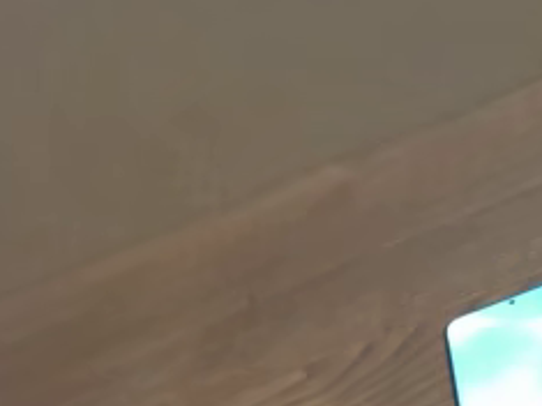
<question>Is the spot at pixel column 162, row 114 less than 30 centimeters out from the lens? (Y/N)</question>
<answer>N</answer>
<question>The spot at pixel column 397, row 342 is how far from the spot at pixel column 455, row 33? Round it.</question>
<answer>around 0.29 meters</answer>
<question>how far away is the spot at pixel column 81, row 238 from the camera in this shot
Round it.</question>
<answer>around 0.69 meters</answer>
